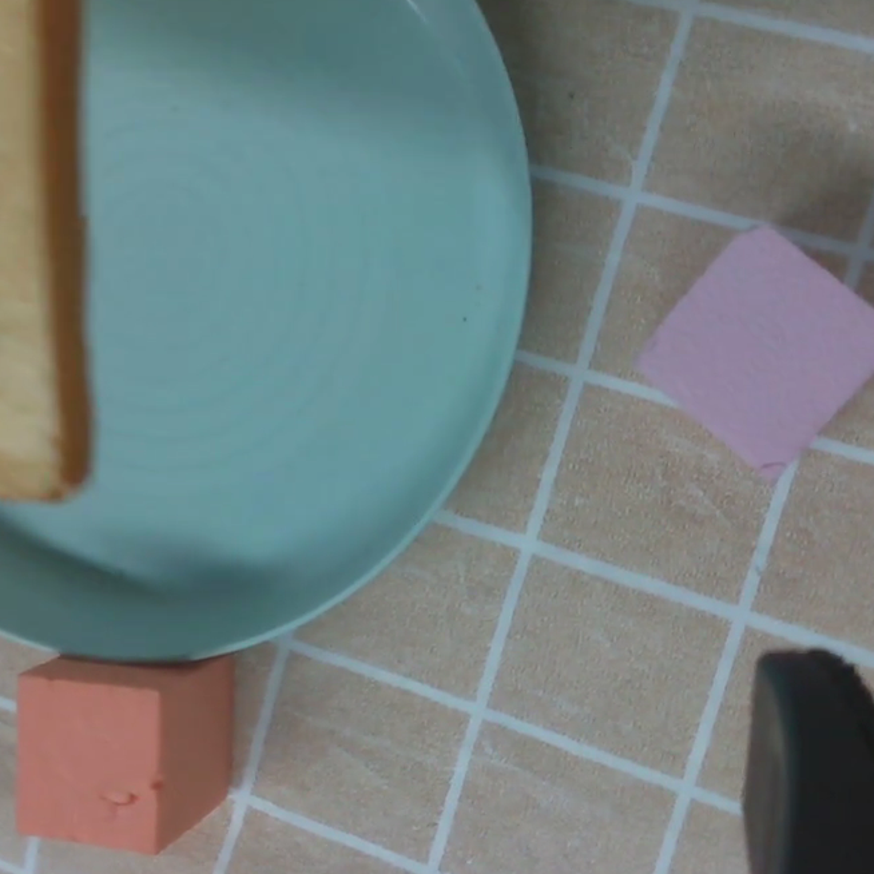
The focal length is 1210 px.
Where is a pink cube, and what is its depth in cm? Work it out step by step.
Location: (771, 344)
Opposite edges: (704, 425), (830, 274)
Apparent size = √((830 - 704)² + (425 - 274)²) = 197 px
True size ≈ 3.5 cm
Distance from the camera = focal length · true size / apparent size = 1210 · 3.5 / 197 = 21.5 cm
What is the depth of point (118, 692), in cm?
25.5
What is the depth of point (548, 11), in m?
0.263
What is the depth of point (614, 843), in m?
0.267
